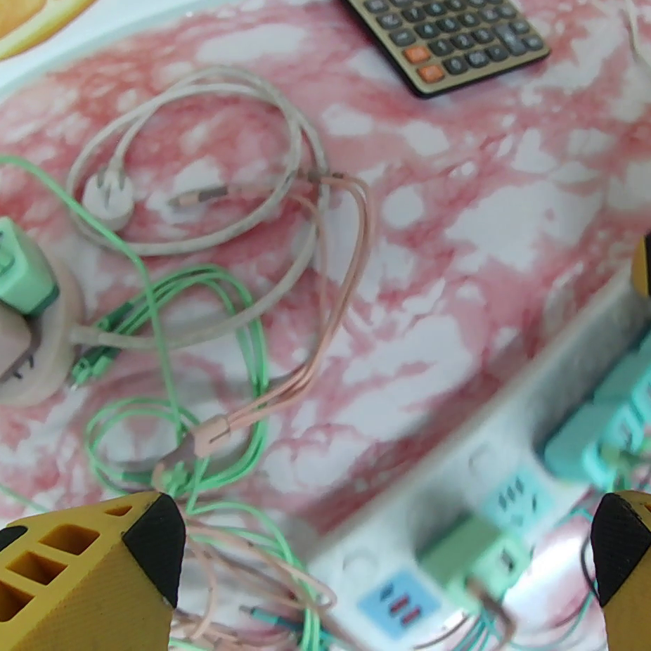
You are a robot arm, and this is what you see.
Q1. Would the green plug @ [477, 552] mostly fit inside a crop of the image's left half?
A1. no

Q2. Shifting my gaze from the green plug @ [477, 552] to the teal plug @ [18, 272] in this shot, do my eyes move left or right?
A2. left

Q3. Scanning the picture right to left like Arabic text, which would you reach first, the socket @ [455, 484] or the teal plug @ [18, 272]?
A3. the socket

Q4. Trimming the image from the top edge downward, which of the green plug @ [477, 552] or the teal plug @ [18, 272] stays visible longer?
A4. the green plug

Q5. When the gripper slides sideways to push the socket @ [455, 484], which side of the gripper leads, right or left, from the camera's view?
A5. right

